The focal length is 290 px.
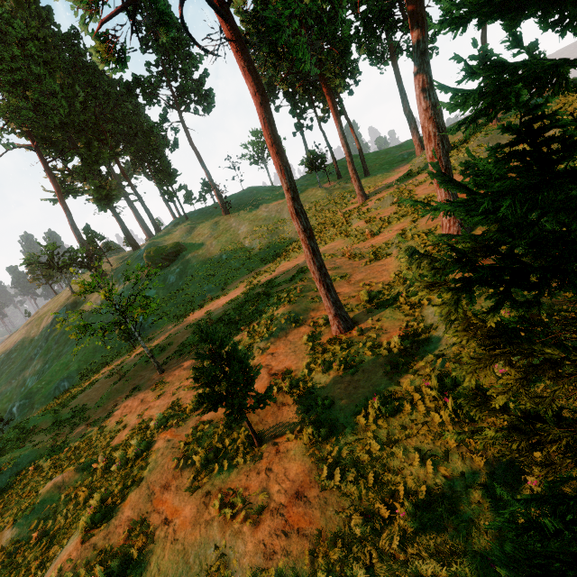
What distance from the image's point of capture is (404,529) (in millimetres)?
4715

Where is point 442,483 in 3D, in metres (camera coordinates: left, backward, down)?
(-2.62, -4.91, 3.32)

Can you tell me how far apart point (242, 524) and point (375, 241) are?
671 inches

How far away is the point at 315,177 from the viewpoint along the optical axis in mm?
56625

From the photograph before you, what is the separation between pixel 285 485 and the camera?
6137 millimetres

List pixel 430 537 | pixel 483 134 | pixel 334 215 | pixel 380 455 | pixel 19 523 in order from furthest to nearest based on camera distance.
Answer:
pixel 334 215
pixel 483 134
pixel 19 523
pixel 380 455
pixel 430 537

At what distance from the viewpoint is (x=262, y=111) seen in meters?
8.66

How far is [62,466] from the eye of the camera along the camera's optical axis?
14234mm

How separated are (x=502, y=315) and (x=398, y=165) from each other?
1610 inches

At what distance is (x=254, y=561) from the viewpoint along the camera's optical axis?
518 cm

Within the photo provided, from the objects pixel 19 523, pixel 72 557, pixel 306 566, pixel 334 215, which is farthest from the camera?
pixel 334 215

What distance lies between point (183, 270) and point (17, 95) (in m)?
34.8

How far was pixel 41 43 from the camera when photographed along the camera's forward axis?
162ft

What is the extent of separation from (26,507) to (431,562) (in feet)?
46.0

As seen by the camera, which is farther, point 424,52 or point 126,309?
point 126,309

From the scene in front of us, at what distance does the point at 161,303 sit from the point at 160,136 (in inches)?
1668

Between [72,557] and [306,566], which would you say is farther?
[72,557]

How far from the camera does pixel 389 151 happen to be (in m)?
49.7

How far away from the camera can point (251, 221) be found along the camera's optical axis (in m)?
41.0

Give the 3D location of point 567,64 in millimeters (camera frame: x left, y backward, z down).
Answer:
(-1735, -1794, -1393)

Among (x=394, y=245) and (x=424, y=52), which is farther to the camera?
(x=394, y=245)

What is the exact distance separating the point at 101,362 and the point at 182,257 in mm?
16393

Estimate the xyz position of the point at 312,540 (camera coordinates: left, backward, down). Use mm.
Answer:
(-422, -5098, 4452)
